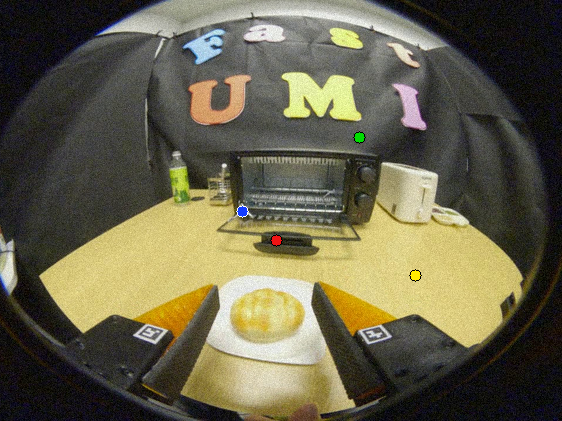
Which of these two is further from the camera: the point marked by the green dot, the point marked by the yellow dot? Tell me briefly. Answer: The point marked by the green dot, by depth.
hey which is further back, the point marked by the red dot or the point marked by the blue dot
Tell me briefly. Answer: The point marked by the blue dot is deeper.
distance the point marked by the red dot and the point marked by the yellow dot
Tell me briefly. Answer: It's about 25.1cm.
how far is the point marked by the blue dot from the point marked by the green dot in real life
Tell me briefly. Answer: approx 63.8cm
